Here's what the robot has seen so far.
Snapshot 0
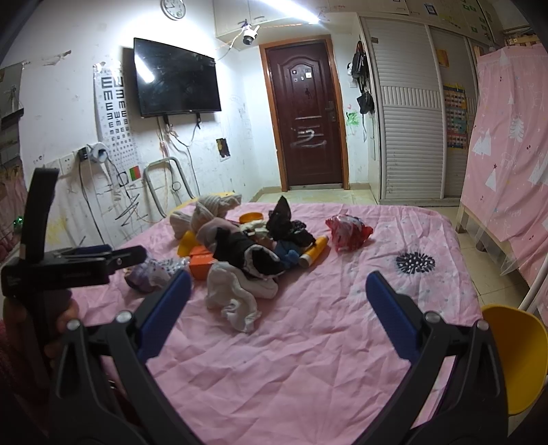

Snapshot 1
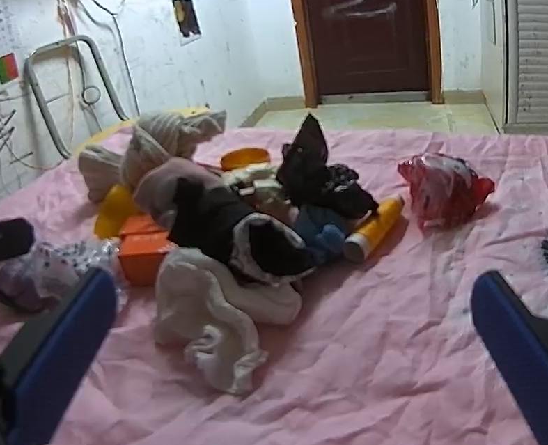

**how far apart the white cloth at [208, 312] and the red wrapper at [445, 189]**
15.9 centimetres.

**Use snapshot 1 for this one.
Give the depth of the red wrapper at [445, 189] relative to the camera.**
25.2 centimetres.

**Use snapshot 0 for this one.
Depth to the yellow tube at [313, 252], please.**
24.9 centimetres.

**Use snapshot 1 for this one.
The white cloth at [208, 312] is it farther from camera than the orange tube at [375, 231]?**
No.

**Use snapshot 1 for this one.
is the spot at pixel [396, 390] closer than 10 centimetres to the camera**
No.

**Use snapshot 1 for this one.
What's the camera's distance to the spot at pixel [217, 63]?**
215.8 centimetres.

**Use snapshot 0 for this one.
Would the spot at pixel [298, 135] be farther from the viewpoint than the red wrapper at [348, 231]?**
Yes.

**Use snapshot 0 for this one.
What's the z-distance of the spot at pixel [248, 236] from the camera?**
25.8 centimetres.

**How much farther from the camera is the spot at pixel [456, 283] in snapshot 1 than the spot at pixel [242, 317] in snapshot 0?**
3.7 centimetres.

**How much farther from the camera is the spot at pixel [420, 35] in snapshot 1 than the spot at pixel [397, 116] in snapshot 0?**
75.0 centimetres.

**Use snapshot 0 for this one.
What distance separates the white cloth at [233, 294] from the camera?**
18.5 centimetres.

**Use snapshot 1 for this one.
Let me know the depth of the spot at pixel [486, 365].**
16.3 centimetres.

